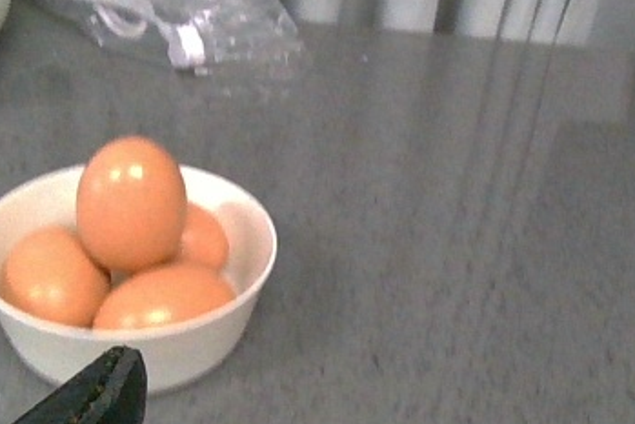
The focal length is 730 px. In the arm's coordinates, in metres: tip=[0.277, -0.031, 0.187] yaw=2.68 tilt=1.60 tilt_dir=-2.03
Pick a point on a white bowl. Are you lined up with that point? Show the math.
White bowl: pixel (213, 326)
Where the gripper would land if lowered straight down: below the image
Offset right in the image ≈ -0.053 m
Offset up in the image ≈ 0.136 m
Image right, in the arm's axes = (cos(yaw), sin(yaw)) = (cos(2.68), sin(2.68)) = (-0.895, 0.445)
Image up, in the arm's axes = (-sin(yaw), cos(yaw)) = (-0.445, -0.895)
Move = offset right × image right + offset up × image up = -0.053 × (-0.895, 0.445) + 0.136 × (-0.445, -0.895) = (-0.013, -0.145) m
New position = tip + move = (0.277, -0.031) + (-0.013, -0.145) = (0.264, -0.176) m
Distance to move = √((-0.013)² + (-0.145)²) = 0.146 m
Lined up (within 0.02 m)? 0.146 ≥ 0.02, so no
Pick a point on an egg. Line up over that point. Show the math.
Egg: pixel (130, 202)
Where the gripper would land if lowered straight down: below the image
Offset right in the image ≈ -0.090 m
Offset up in the image ≈ 0.164 m
Image right, in the arm's axes = (cos(yaw), sin(yaw)) = (cos(2.68), sin(2.68)) = (-0.895, 0.445)
Image up, in the arm's axes = (-sin(yaw), cos(yaw)) = (-0.445, -0.895)
Move = offset right × image right + offset up × image up = -0.090 × (-0.895, 0.445) + 0.164 × (-0.445, -0.895) = (0.008, -0.187) m
New position = tip + move = (0.277, -0.031) + (0.008, -0.187) = (0.285, -0.218) m
Distance to move = √(0.008² + (-0.187)²) = 0.187 m
Lined up before moving (within 0.02 m)? 0.187 ≥ 0.02, so no
